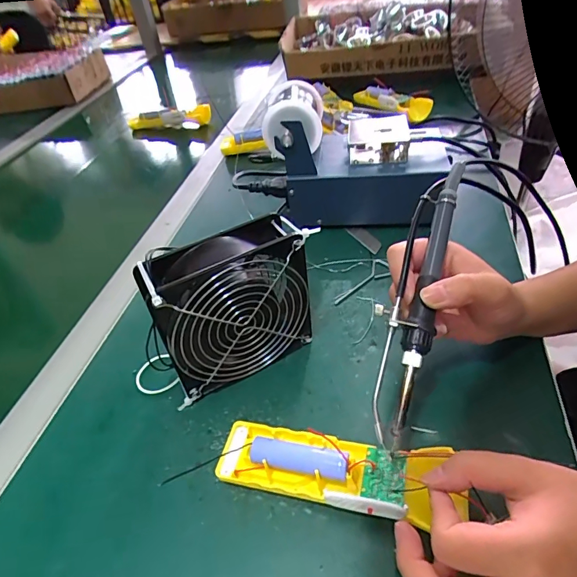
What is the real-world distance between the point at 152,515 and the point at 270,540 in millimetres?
84

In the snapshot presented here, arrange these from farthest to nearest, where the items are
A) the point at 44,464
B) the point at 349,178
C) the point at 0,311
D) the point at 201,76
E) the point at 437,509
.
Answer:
1. the point at 201,76
2. the point at 0,311
3. the point at 349,178
4. the point at 44,464
5. the point at 437,509

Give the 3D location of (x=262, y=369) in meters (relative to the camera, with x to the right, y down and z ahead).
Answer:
(-0.023, 0.071, 0.367)

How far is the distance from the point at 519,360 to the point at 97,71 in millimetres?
1164

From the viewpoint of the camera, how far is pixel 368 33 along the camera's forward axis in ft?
2.56

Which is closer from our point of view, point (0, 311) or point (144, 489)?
point (144, 489)

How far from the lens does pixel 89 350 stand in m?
0.41

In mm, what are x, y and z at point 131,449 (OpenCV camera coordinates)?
(-122, 125, 325)

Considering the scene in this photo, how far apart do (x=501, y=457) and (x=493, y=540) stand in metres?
0.05

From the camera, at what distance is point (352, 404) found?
0.33m

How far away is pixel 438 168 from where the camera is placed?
0.45m

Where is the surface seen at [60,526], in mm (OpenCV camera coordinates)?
(-154, 161, 283)

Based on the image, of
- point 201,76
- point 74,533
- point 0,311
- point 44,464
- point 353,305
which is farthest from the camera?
point 201,76

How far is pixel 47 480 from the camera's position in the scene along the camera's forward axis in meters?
0.31

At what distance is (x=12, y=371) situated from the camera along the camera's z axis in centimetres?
108.1

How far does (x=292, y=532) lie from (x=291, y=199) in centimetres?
33.3

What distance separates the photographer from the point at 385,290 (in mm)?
416

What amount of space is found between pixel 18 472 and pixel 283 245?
26.3 cm

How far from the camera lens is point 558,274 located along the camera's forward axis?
0.35 meters

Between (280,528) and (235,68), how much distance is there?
1220 millimetres

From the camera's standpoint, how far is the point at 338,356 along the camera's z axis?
36.8cm

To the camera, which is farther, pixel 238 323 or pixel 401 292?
pixel 238 323

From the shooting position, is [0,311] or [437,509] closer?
[437,509]
